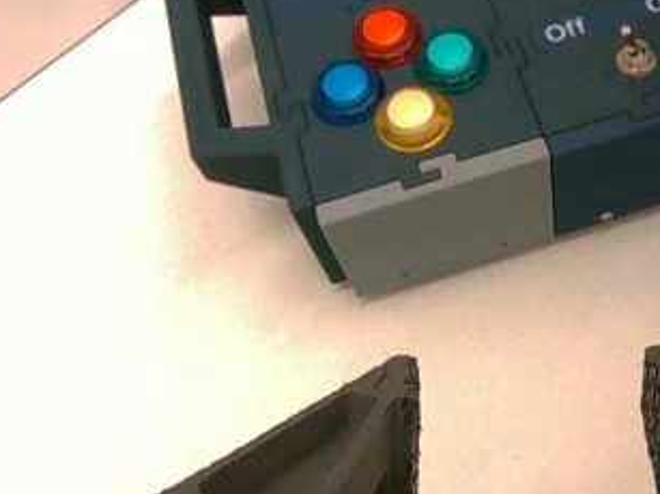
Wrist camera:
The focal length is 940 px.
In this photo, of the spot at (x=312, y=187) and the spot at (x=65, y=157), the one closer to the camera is the spot at (x=312, y=187).
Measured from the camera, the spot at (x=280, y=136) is 407 millimetres away.
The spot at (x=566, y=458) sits 402 millimetres from the camera.
